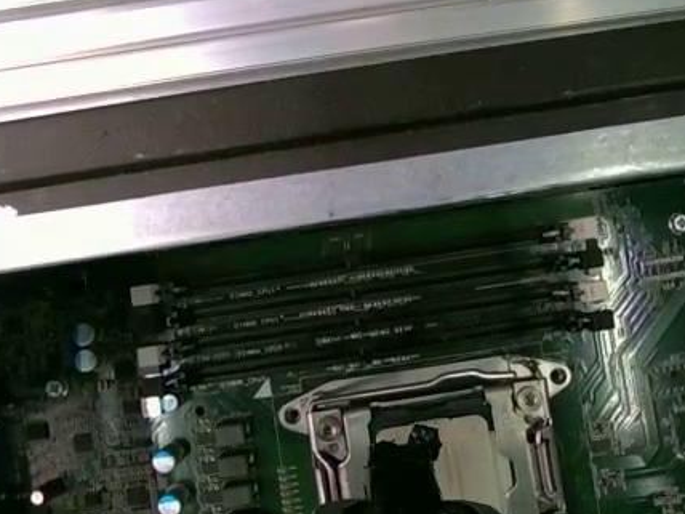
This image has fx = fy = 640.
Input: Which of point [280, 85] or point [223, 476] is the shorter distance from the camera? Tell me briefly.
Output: Looking at point [280, 85] and point [223, 476], the camera sits closer to point [280, 85].
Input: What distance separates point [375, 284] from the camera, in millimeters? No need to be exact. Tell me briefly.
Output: The camera is separated from point [375, 284] by 226 mm.
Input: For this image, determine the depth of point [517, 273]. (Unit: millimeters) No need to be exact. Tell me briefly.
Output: Measured from the camera, point [517, 273] is 222 mm away.
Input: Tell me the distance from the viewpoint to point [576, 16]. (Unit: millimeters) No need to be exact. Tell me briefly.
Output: The z-distance from the camera to point [576, 16] is 249 mm.
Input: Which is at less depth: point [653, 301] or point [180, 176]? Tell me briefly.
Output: Looking at point [653, 301] and point [180, 176], the camera sits closer to point [180, 176].
